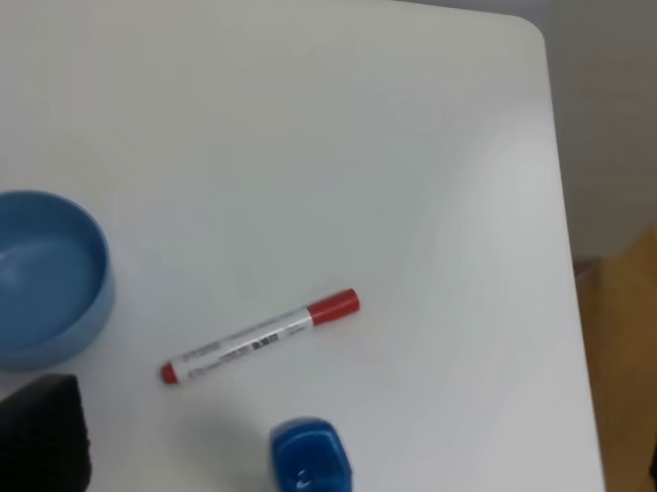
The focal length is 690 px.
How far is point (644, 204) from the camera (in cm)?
111.9
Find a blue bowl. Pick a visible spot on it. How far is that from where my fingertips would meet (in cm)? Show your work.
Where the fingertips would meet: at (386, 430), depth ≈ 12.0 cm
Blue bowl: at (53, 277), depth ≈ 47.4 cm
Ahead = object depth − fingertip depth = 47.4 − 12.0 = 35.4 cm
Right of the fingertips ≈ -21.2 cm
Down from the fingertips ≈ -1.4 cm
Total distance = √(ahead² + right² + down²) = √(35.4² + (-21.2)² + (-1.4)²) = 41.3 cm
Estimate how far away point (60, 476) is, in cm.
10.6
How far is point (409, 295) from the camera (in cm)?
50.9
